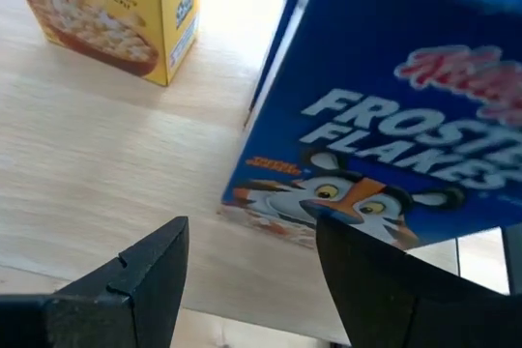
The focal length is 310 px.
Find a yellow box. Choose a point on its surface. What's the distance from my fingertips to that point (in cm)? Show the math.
Where the fingertips would meet: at (257, 227), depth ≈ 10.9 cm
Yellow box: at (134, 34), depth ≈ 13.9 cm
Forward = object depth − fingertip depth = 13.9 − 10.9 = 3.0 cm
Right of the fingertips ≈ -5.2 cm
Down from the fingertips ≈ -8.1 cm
Straight-line distance = √(forward² + right² + down²) = √(3.0² + (-5.2)² + (-8.1)²) = 10.1 cm
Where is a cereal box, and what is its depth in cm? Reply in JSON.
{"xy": [388, 148], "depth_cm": 6.9}
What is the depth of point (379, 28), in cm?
4.4
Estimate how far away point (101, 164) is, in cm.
14.9
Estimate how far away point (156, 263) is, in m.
0.072
